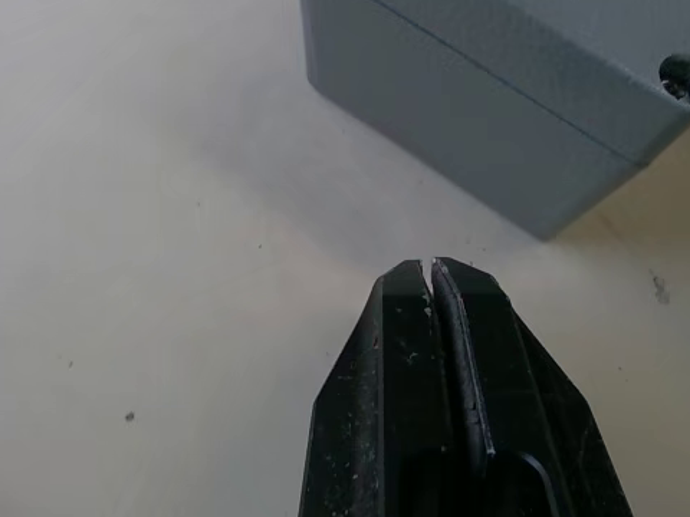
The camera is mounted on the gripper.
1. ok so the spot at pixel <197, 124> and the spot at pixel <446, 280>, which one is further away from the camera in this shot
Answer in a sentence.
When the spot at pixel <197, 124> and the spot at pixel <446, 280> are compared by camera distance, the farther is the spot at pixel <197, 124>.
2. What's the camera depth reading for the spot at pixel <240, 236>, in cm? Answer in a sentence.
From where the picture was taken, the spot at pixel <240, 236> is about 12.2 cm away.
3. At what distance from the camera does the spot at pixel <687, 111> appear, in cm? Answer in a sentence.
The camera is separated from the spot at pixel <687, 111> by 7.5 cm.
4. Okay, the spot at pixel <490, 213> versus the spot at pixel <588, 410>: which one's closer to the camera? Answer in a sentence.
Depth-wise, of the spot at pixel <490, 213> and the spot at pixel <588, 410>, the nearer is the spot at pixel <588, 410>.
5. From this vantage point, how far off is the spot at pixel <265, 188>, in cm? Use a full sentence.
The distance between the camera and the spot at pixel <265, 188> comes out to 12.6 cm.
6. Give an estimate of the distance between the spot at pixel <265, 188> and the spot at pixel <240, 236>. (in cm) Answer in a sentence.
Taking depth into account, the spot at pixel <265, 188> and the spot at pixel <240, 236> are 1.2 cm apart.
